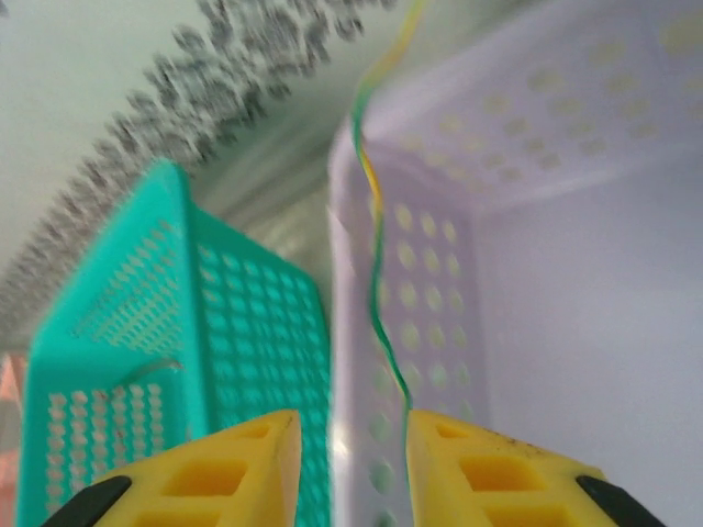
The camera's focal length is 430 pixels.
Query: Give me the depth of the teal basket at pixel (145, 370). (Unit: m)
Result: Around 0.361 metres
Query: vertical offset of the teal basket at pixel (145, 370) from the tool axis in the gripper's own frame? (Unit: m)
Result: Down: 0.162 metres
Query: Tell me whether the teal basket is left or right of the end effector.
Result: Left
